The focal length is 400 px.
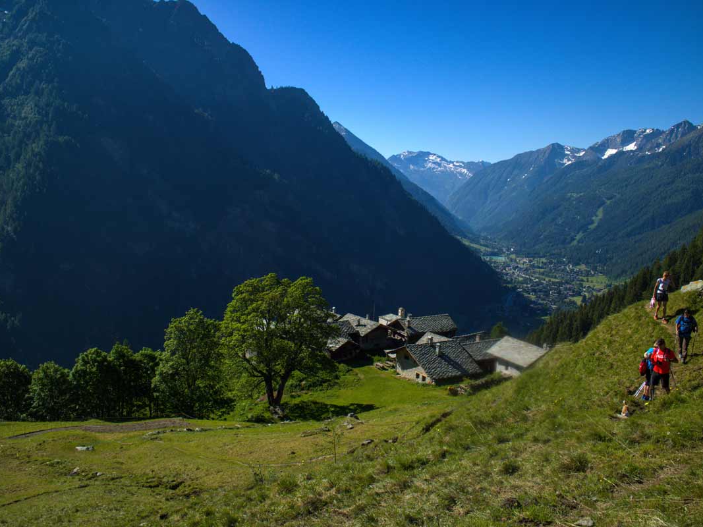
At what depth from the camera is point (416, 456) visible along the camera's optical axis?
651 inches

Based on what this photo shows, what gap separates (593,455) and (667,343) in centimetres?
1008

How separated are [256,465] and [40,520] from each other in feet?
31.6

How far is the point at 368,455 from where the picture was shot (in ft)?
61.9

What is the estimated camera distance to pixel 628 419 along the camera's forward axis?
1441 centimetres

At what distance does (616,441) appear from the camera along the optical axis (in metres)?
13.3

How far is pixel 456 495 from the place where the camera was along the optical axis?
1258cm

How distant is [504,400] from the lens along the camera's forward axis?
2151cm

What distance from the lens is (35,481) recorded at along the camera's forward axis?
2250 centimetres

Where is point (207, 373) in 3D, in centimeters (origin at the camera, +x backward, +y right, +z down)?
(-4506, -1636, 1264)

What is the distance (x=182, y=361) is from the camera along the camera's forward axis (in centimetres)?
4398

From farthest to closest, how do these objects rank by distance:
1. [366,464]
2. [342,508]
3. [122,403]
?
[122,403], [366,464], [342,508]

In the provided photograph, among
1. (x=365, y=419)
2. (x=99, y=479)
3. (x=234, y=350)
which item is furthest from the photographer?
(x=234, y=350)

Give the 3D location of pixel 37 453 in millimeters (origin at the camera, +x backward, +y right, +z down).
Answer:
(-27297, -21750, 13198)

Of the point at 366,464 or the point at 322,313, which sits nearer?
the point at 366,464

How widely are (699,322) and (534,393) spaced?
8.27 metres

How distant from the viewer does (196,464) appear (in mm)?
22967

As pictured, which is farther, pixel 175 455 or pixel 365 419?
pixel 365 419

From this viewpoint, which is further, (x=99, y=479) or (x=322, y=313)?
(x=322, y=313)

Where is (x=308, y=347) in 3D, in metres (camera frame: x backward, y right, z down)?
(-42.60, -4.62, 9.09)

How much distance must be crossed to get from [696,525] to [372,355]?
63.2m

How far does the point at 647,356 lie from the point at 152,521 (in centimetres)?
2127

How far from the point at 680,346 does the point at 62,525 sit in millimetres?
27528
